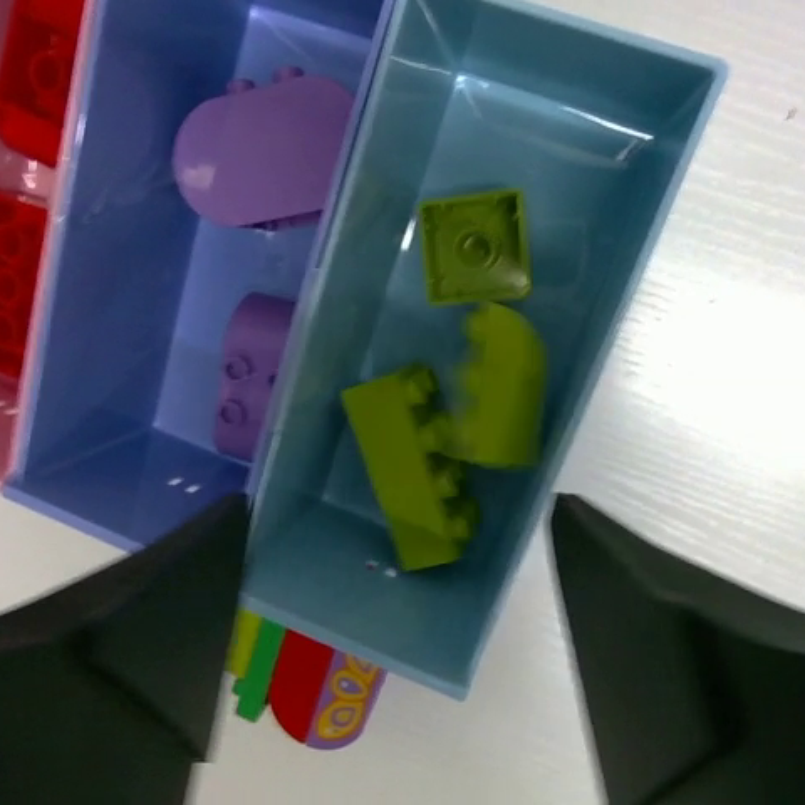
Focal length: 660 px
To switch this shot from landscape to portrait, suppose you rotate it a quarter turn to the right, clockwise. Would the patterned purple block at <259, 326> then sit below or above the green block at <475, 247>?
A) below B) above
Answer: B
Which way, right or left, would the green block at <475, 247> travel in the picture if someone kicked it straight at the patterned purple block at <259, 326>?
A) right B) left
Answer: B
